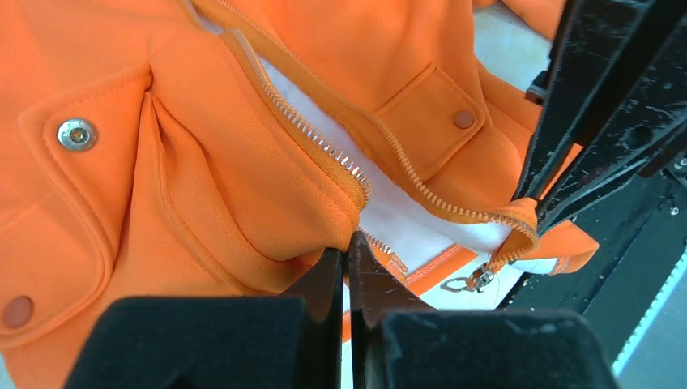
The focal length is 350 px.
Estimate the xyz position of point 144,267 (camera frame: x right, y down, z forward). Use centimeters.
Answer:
(-10.0, 3.6, 17.0)

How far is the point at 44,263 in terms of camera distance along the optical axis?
193mm

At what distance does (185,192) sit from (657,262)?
17.29 inches

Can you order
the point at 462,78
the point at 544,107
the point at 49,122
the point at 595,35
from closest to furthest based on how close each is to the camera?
the point at 595,35, the point at 544,107, the point at 49,122, the point at 462,78

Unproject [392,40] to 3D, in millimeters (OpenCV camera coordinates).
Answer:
(37, -134, 302)

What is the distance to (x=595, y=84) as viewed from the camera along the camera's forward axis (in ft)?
0.44

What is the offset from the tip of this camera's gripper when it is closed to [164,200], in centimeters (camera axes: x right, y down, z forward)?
(-8.4, -1.7, 1.0)

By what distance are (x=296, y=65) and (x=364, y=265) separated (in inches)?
7.95

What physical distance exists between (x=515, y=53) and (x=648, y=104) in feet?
0.87

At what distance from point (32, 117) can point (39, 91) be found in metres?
0.04

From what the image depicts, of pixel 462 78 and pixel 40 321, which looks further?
pixel 462 78

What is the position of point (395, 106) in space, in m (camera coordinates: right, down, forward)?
(0.040, -0.076, 0.301)

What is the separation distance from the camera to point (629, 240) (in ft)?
1.15

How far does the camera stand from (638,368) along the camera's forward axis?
0.33 metres

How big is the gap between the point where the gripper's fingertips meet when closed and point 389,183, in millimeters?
159

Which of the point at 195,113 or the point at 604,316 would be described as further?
the point at 604,316

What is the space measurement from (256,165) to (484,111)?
0.23m

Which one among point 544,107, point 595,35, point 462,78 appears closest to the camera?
point 595,35

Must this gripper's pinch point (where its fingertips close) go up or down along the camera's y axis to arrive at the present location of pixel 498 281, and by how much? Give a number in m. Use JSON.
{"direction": "down", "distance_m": 0.060}

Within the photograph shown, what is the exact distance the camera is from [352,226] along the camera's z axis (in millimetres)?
133

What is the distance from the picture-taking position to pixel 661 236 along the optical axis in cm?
35.7

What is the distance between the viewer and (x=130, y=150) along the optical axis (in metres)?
0.19

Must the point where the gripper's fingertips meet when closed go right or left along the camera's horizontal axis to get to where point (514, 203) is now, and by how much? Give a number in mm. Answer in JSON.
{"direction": "right", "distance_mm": 76}

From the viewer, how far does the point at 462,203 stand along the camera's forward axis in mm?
285

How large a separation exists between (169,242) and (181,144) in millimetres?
47

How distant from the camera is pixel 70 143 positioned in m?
0.18

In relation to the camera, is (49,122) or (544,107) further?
(49,122)
